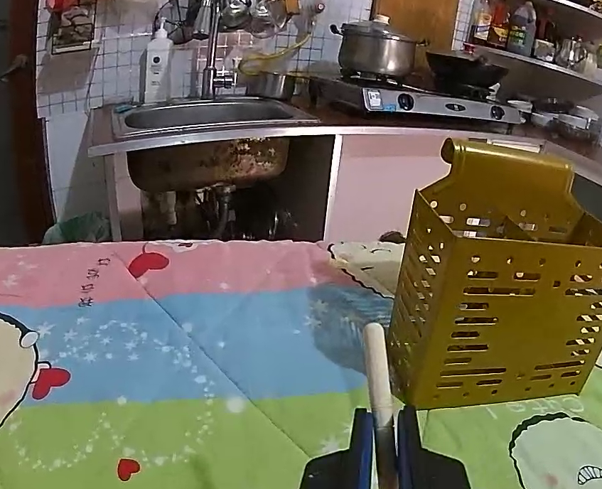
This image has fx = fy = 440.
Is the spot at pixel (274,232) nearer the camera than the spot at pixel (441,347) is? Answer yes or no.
no
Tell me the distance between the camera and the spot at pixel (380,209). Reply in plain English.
Estimated at 132.3 centimetres.
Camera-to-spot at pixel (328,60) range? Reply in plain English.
155.2 centimetres.
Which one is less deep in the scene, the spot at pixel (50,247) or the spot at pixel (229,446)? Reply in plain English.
Pretty sure it's the spot at pixel (229,446).
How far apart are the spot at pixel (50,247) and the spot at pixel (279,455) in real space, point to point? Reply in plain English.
About 35.3 centimetres, straight-line.
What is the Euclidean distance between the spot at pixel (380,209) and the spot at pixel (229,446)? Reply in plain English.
Roughly 114.8 centimetres.
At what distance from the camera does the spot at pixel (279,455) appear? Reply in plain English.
About 23.0 centimetres.
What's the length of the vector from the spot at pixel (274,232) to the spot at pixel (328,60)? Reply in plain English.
Around 67.8 centimetres, point to point.
